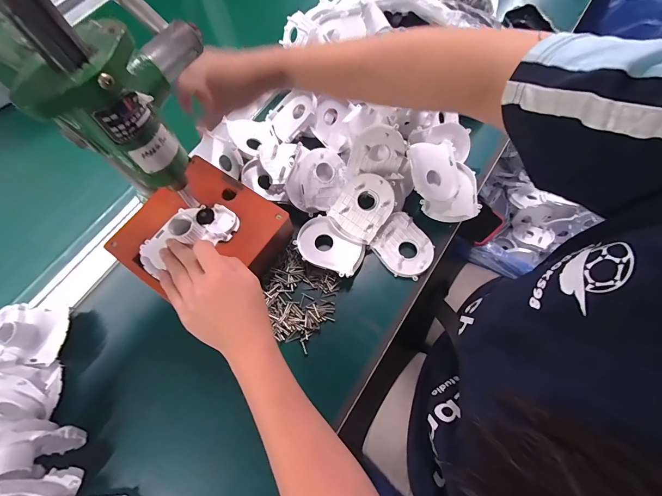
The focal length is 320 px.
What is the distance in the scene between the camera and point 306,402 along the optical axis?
0.304 m

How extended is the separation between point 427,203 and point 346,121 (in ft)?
0.483

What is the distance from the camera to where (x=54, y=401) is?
34.4cm

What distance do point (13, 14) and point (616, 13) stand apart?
1.184 m

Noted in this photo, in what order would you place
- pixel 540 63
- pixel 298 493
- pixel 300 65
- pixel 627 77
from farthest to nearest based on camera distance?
pixel 300 65 → pixel 298 493 → pixel 540 63 → pixel 627 77

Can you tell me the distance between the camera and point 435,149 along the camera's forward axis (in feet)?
1.377

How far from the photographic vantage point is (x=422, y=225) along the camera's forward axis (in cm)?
41.3

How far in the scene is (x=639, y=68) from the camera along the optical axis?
19.2 centimetres

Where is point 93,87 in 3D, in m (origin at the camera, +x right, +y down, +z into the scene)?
(-0.133, -0.090, 0.177)

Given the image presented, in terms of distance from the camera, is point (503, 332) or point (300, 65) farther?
point (300, 65)

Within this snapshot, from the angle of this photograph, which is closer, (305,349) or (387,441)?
(305,349)

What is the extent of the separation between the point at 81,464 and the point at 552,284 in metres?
0.469

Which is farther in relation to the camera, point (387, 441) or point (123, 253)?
point (387, 441)

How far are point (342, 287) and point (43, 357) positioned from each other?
13.47 inches

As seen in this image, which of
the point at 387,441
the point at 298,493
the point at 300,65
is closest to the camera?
the point at 298,493

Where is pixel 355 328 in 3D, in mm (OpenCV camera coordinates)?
(30, 96, 379)

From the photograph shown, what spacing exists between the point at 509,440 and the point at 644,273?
0.427ft

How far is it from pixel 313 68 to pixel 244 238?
184 mm

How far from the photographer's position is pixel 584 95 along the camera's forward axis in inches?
8.31

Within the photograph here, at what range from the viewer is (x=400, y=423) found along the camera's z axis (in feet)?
1.549

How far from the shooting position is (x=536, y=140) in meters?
0.266

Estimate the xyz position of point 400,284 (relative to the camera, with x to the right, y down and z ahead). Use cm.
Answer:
(8.7, 4.5, 39.5)

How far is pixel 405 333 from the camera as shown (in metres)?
0.575
